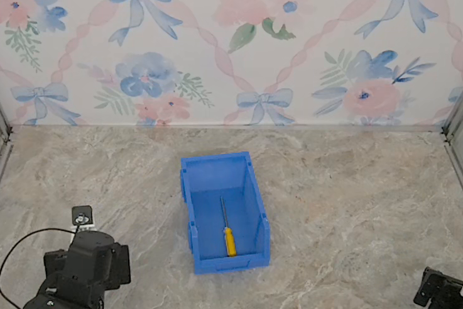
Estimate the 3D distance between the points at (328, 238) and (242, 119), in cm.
39.3
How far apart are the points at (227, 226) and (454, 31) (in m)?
0.663
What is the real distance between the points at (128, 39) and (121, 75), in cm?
10.6
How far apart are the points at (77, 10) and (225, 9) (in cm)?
32.0
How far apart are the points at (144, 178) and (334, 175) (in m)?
0.457
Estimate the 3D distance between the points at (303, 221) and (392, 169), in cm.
28.1
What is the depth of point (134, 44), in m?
1.068
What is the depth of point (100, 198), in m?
1.088
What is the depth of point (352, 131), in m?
1.223
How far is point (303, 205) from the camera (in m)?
1.078
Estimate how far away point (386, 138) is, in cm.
120.9
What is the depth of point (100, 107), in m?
1.209
